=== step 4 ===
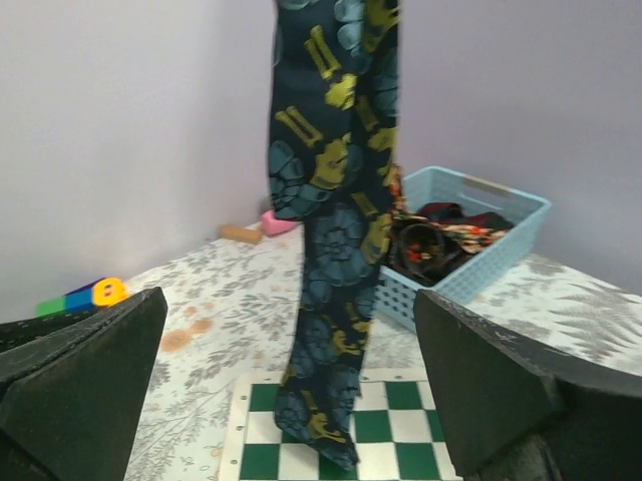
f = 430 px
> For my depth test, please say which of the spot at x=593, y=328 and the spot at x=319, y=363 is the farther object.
The spot at x=593, y=328.
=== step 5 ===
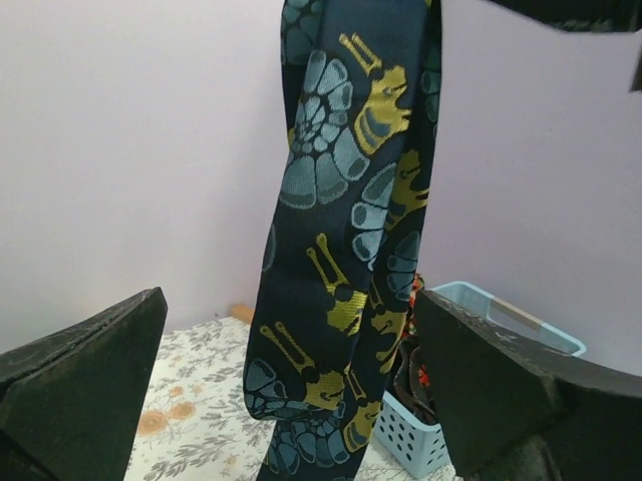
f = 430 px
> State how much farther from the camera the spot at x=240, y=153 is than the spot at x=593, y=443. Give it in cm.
About 59 cm.
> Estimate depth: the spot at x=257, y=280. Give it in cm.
About 76 cm.
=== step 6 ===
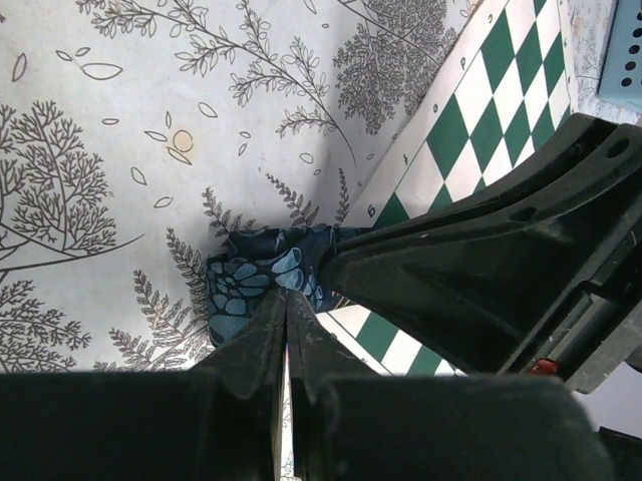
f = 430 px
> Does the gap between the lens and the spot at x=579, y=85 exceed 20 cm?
Yes.
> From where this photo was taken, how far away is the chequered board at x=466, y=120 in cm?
About 28 cm.
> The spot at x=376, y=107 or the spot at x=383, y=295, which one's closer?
The spot at x=383, y=295.
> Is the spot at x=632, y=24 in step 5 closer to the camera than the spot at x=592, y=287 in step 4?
Yes.
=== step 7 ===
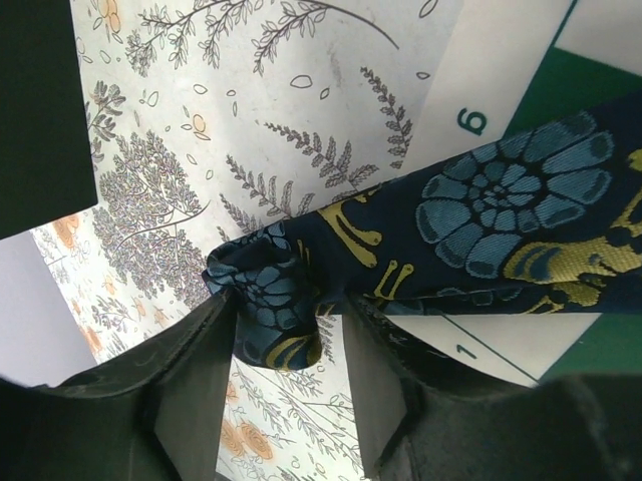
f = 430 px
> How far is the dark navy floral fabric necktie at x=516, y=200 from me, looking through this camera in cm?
About 9 cm.
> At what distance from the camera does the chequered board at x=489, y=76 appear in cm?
About 10 cm.
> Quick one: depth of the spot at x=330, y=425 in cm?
About 20 cm.
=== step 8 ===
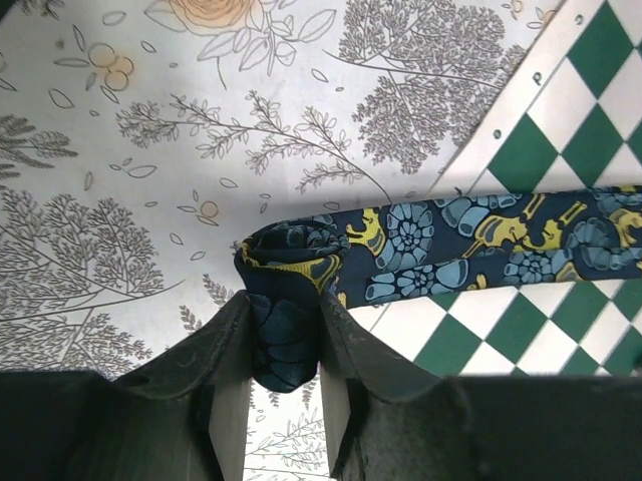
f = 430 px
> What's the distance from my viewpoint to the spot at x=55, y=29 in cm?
About 15 cm.
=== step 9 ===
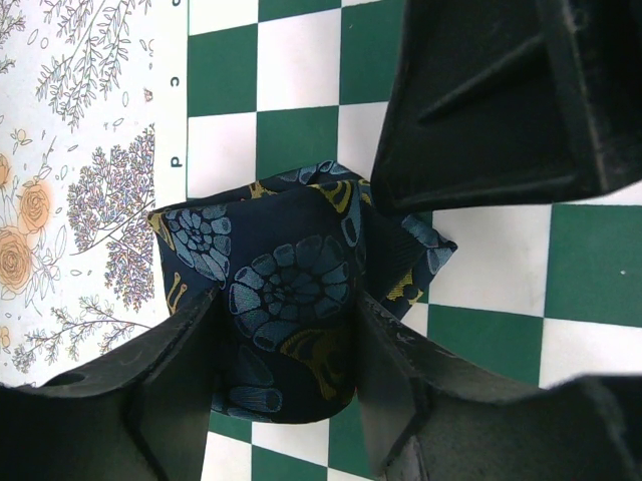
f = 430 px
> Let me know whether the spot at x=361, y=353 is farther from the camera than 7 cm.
Yes.
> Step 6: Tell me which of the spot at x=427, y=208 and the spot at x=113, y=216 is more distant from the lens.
The spot at x=427, y=208.
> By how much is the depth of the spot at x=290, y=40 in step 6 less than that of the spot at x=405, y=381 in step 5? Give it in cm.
37 cm.
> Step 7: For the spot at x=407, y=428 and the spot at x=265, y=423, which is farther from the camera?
The spot at x=265, y=423.
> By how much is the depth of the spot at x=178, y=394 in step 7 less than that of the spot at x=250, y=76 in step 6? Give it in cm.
8 cm.
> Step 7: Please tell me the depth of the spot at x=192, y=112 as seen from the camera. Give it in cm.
About 17 cm.
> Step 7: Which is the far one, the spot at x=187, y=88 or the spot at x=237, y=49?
The spot at x=187, y=88.
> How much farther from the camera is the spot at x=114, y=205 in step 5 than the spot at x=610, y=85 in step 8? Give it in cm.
32 cm.
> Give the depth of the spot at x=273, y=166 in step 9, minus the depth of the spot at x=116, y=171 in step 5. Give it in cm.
-39 cm.
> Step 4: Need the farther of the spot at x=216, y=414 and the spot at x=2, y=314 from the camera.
The spot at x=2, y=314.
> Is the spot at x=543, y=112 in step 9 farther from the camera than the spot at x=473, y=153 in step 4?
No.
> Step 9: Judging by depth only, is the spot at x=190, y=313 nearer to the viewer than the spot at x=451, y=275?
Yes.
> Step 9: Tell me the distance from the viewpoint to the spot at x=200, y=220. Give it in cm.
About 13 cm.
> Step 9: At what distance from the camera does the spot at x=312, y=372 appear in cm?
About 12 cm.
